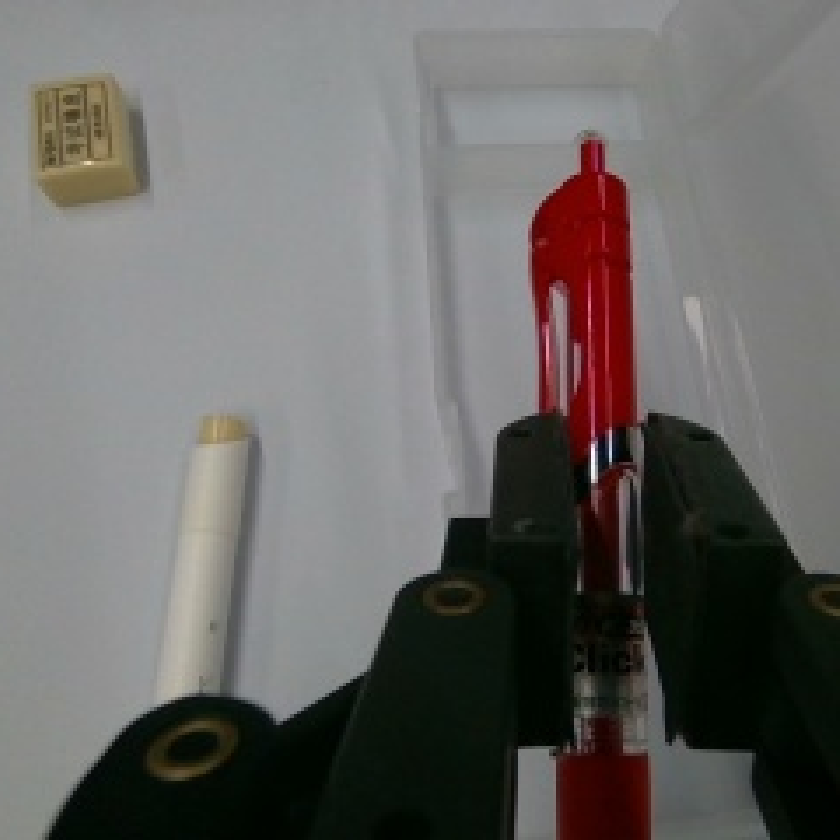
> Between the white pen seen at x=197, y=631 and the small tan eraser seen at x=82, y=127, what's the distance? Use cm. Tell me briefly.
Estimated: 14.0 centimeters.
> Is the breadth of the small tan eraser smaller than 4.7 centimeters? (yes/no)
yes
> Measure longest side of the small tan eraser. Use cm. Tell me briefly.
3.5 centimeters end to end.
